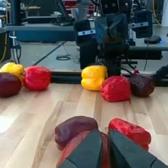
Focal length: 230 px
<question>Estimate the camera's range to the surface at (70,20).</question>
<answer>Its depth is about 44.4in.</answer>
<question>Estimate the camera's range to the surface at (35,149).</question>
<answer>Its depth is about 16.2in.</answer>
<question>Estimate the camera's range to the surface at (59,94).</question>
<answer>Its depth is about 26.5in.</answer>
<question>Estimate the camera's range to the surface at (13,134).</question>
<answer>Its depth is about 18.0in.</answer>
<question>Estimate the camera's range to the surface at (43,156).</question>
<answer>Its depth is about 15.4in.</answer>
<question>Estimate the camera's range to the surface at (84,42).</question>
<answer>Its depth is about 23.5in.</answer>
